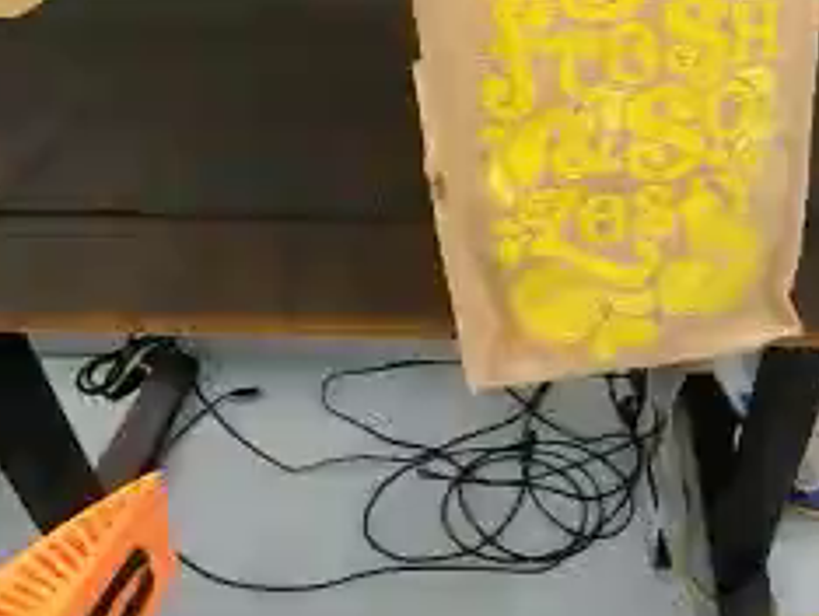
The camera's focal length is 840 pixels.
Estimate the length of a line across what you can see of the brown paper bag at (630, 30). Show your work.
Physical size ~ 21.2 cm
Endpoints: (420, 55), (816, 8)
Size in the image = sqrt((816 - 420)**2 + (55 - 8)**2) = 399 px
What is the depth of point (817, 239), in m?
0.635
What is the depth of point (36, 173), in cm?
69.1
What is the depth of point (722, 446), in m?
1.264
